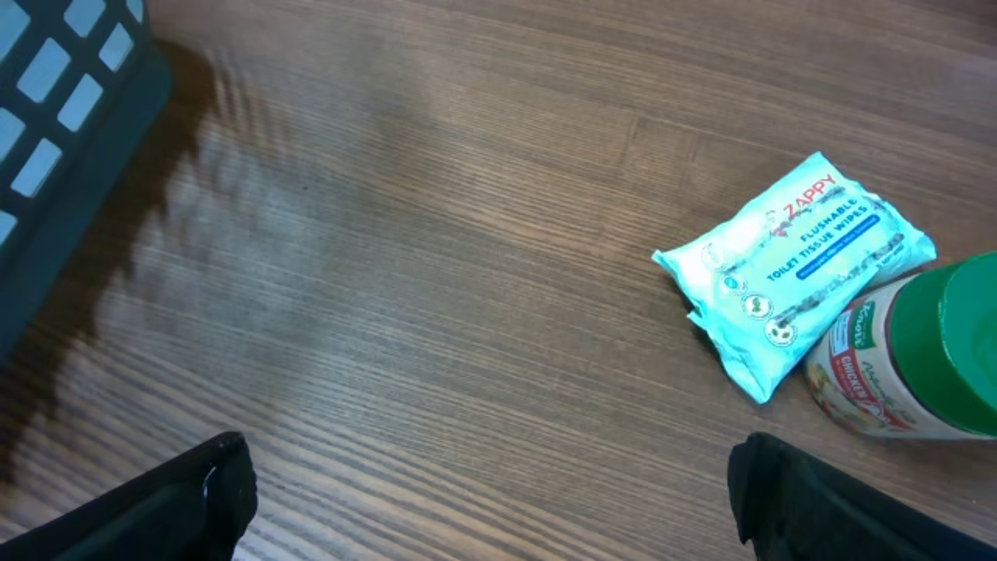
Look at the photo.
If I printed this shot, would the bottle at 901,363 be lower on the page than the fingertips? no
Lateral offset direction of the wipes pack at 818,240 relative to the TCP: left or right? right
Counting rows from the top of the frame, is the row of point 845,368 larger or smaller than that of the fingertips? smaller
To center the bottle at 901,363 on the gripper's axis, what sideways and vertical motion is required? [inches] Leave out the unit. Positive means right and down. [6.0, 1.6]
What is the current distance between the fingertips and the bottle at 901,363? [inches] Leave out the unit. 7.1
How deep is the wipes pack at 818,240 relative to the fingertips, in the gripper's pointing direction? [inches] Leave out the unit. 6.1
